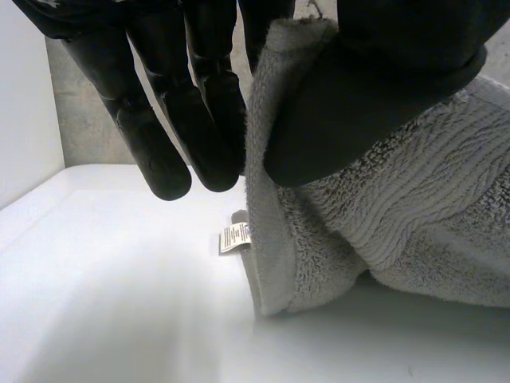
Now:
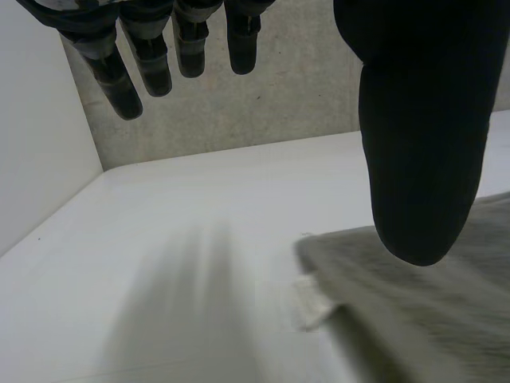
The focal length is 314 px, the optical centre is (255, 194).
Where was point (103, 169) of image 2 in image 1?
[66, 165]
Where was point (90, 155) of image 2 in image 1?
[53, 148]
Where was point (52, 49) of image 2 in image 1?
[30, 29]
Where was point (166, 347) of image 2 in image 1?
out of view
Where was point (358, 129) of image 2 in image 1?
hidden
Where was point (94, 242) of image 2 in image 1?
[46, 257]
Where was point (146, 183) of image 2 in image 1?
[112, 191]
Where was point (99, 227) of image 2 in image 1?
[53, 238]
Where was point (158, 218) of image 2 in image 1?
[124, 236]
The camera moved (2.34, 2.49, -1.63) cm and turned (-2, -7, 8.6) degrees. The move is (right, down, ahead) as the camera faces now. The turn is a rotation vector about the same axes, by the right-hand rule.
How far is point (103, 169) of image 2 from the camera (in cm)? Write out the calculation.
Same point in image 1: (66, 165)
Lens distortion: small
Without the rotation = (66, 165) rotated by (2, 7, -8.6) degrees = (112, 180)
Disparity in y = 180 − 169 = 11 px
Pixels from centre = 180 − 194 = -14 px
Depth = (focal length × move down − pixels from centre × move ahead) / disparity = (314 × 2.49 − (-14) × (-1.63)) / 11 = (781.86 − 22.82) / 11 = 759.04 / 11 = 69.0 cm
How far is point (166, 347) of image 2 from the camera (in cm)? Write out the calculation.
Same point in image 1: out of view, so can't triangulate
Depth ≈ 20.3 cm
